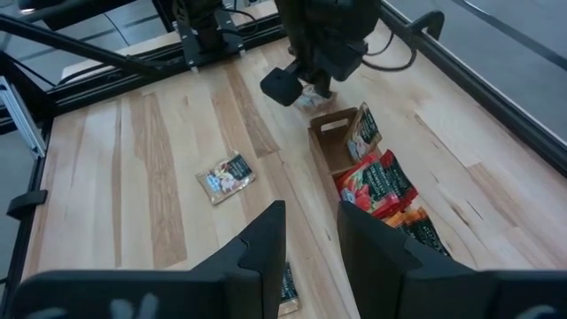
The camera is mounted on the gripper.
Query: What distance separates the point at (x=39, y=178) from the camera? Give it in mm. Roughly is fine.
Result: 496 mm
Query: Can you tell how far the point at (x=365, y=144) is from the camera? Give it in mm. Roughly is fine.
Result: 368 mm
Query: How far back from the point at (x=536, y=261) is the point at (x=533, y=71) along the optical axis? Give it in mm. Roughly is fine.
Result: 1333 mm
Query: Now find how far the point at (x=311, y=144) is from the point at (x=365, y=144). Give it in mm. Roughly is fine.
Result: 83 mm
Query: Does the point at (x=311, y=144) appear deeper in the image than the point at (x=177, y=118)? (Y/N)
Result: N
